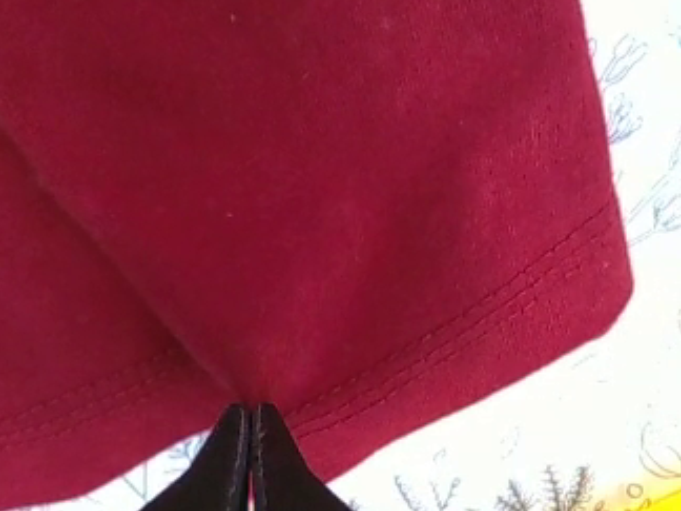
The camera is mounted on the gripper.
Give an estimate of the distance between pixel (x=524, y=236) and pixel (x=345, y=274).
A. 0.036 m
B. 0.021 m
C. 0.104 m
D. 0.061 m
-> A
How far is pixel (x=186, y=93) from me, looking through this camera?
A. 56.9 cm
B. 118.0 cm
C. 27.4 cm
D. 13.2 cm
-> D
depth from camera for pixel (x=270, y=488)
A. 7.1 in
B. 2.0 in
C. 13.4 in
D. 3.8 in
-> D
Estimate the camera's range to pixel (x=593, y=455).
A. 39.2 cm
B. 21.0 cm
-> B
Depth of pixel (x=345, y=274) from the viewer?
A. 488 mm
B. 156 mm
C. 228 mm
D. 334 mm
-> B
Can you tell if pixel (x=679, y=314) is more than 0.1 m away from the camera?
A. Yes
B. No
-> A
